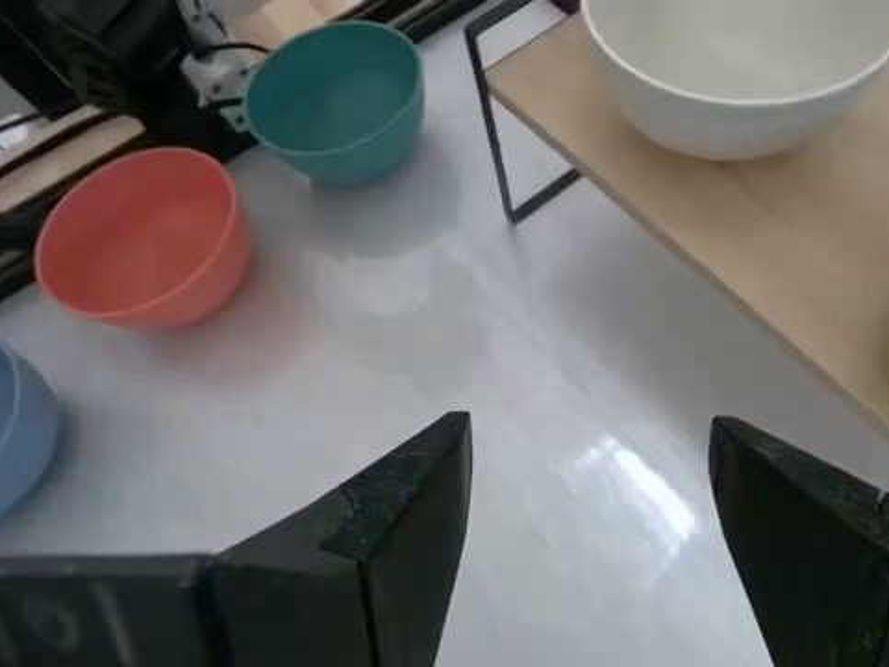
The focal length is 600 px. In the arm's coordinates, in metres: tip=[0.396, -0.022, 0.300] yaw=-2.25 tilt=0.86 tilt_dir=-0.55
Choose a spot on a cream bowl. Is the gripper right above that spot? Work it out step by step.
Cream bowl: pixel (745, 65)
Where the gripper would land: (619, 596)
Offset right in the picture ≈ 0.093 m
Offset up in the picture ≈ 0.272 m
Picture right, in the arm's axes = (cos(yaw), sin(yaw)) = (cos(-2.25), sin(-2.25)) = (-0.628, -0.778)
Picture up, in the arm's axes = (-sin(yaw), cos(yaw)) = (0.778, -0.628)
Move = offset right × picture right + offset up × picture up = 0.093 × (-0.628, -0.778) + 0.272 × (0.778, -0.628) = (0.153, -0.243) m
New position = tip + move = (0.396, -0.022) + (0.153, -0.243) = (0.549, -0.265) m
Length of the move = √(0.153² + (-0.243)²) = 0.287 m
Lined up (within 0.02 m)? 0.287 ≥ 0.02, so no
